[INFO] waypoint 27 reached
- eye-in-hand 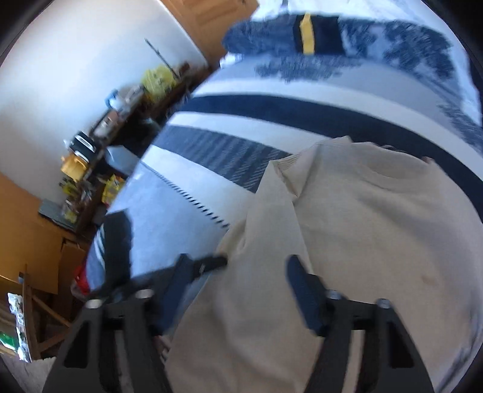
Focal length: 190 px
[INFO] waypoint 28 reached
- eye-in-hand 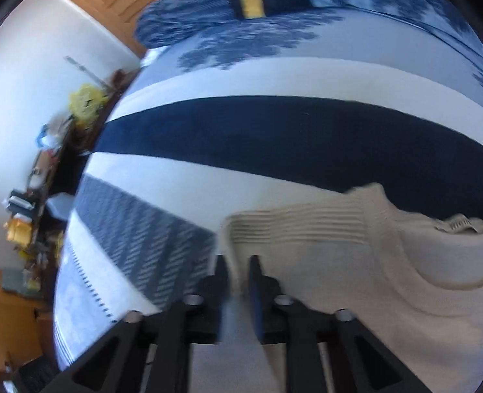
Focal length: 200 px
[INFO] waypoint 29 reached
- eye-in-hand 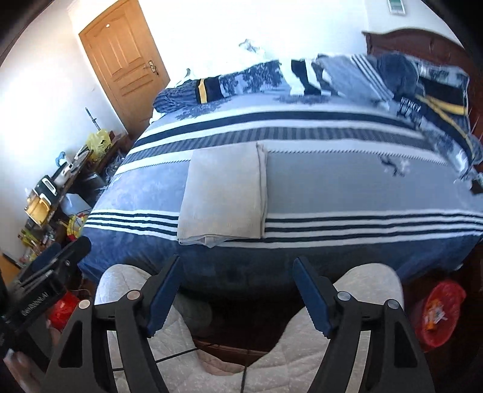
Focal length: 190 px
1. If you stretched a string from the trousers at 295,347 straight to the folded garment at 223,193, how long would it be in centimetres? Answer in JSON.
{"answer_cm": 37.6}
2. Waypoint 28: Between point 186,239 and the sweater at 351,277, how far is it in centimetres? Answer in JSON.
{"answer_cm": 14.0}
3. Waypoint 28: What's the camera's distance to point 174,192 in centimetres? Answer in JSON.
{"answer_cm": 20.1}
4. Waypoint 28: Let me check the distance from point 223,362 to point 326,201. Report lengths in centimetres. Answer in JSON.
{"answer_cm": 14.6}
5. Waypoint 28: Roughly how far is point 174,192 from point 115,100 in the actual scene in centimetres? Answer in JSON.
{"answer_cm": 129.8}
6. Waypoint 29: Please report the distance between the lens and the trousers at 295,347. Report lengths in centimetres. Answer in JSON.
{"answer_cm": 21.1}
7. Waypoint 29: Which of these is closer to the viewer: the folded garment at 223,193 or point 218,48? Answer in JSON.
{"answer": "folded garment at 223,193"}
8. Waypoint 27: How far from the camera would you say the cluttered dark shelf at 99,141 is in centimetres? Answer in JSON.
{"answer_cm": 95.1}
